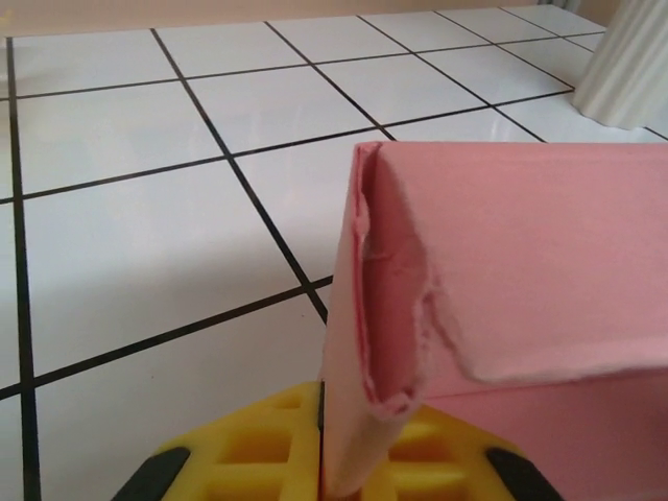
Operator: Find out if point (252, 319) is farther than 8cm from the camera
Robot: yes
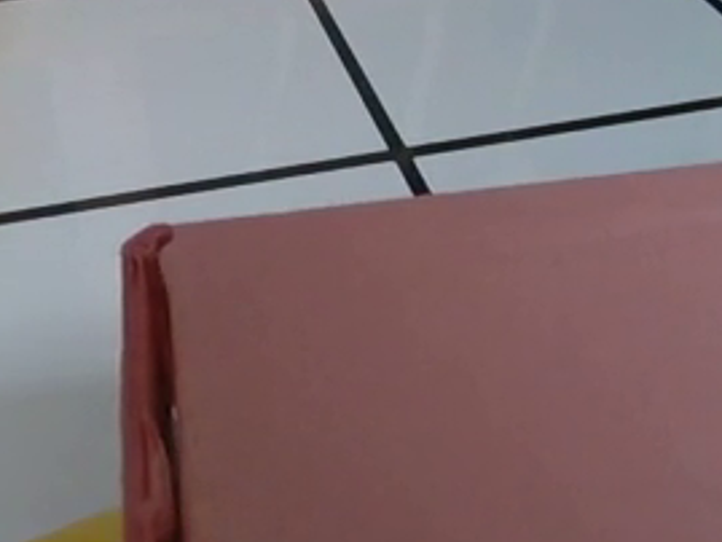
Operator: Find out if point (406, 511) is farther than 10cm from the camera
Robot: no
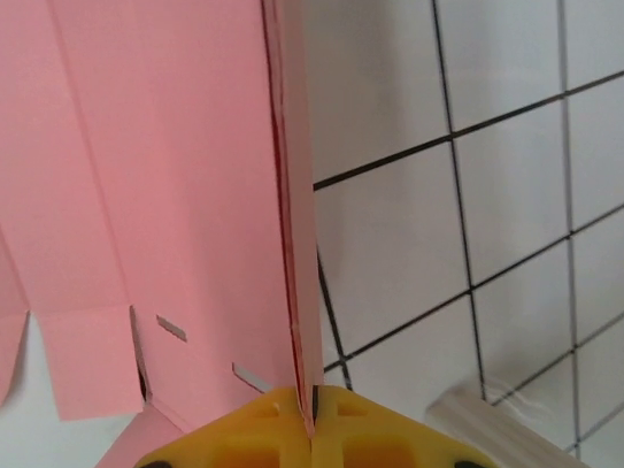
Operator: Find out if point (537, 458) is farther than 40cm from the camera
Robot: no
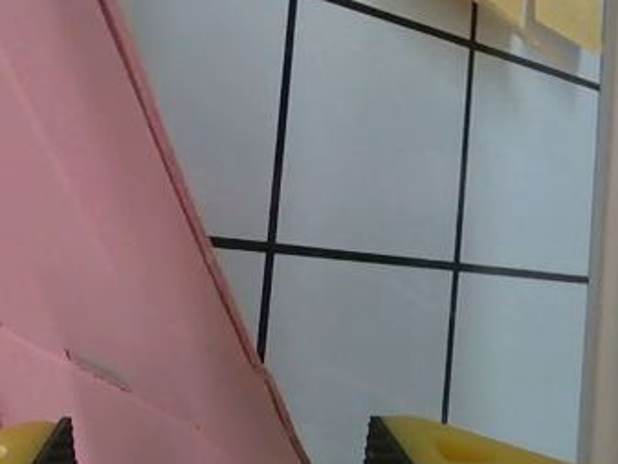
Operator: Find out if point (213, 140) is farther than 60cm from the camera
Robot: no
